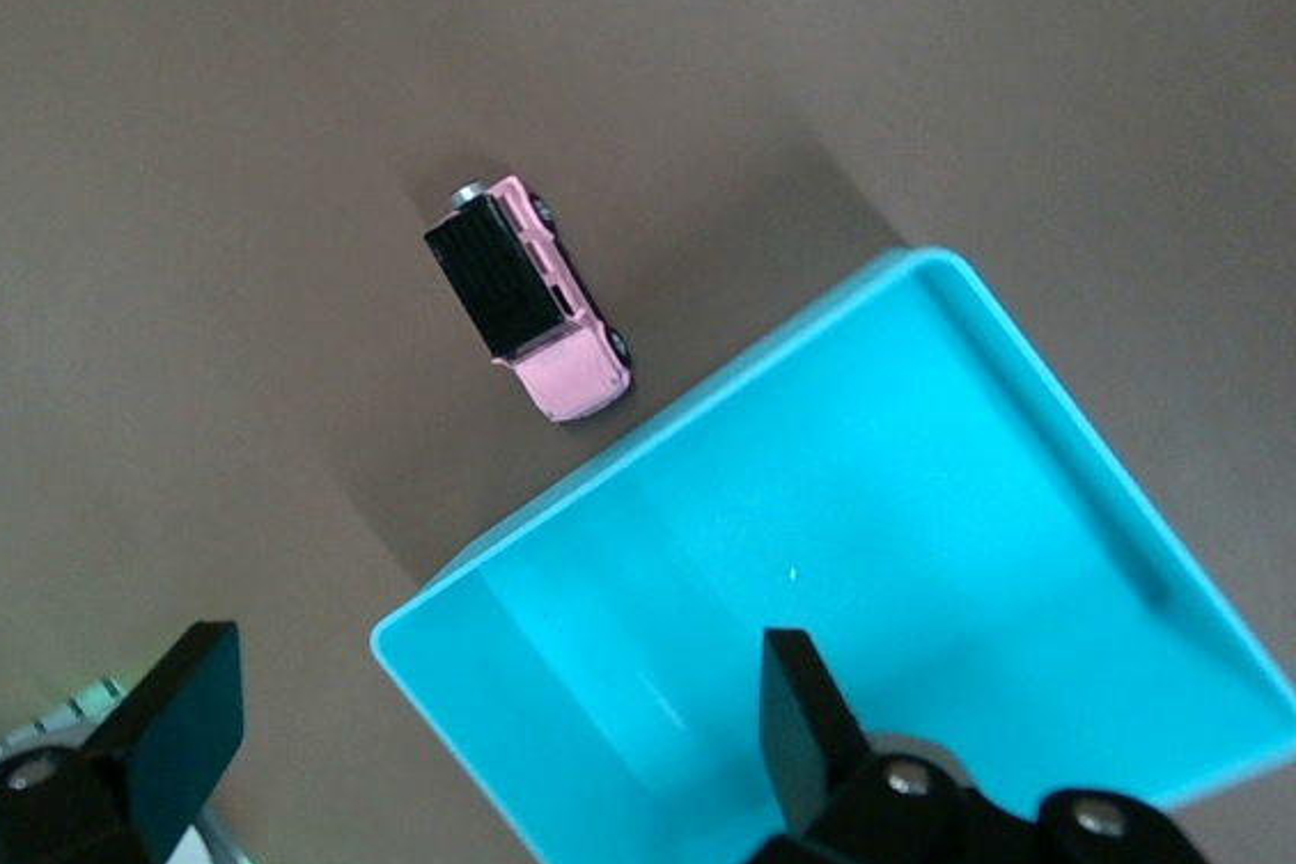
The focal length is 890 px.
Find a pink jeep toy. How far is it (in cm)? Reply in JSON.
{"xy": [498, 250], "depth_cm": 42.0}
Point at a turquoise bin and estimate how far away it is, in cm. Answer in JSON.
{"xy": [886, 482], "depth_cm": 44.8}
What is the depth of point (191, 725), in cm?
12.9
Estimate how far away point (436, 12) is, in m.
0.454
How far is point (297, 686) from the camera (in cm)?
55.8
